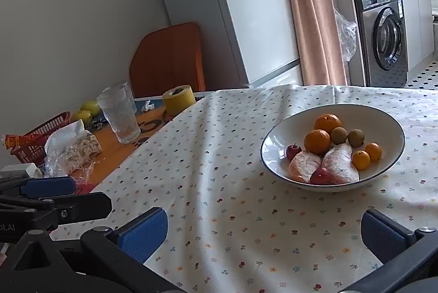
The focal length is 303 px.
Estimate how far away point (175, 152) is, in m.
0.56
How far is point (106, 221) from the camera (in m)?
0.42
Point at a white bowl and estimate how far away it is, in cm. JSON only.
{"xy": [379, 121], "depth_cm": 43.4}
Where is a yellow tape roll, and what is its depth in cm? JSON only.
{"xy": [179, 98], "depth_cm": 71.5}
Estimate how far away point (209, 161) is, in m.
0.50
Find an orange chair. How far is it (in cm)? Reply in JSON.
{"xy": [169, 59], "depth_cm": 131.2}
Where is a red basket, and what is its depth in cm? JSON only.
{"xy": [39, 137], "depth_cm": 67.2}
